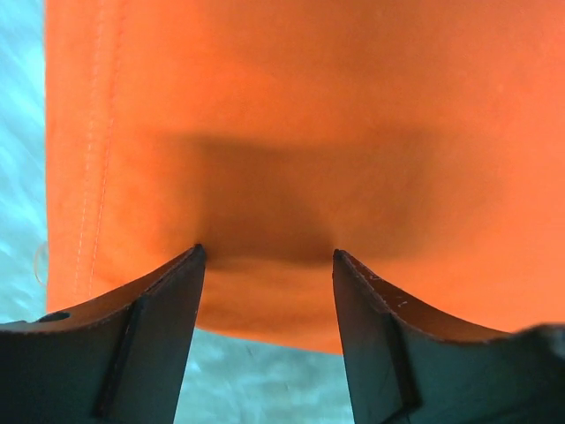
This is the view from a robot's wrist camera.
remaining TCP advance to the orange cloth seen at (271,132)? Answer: 0.7 in
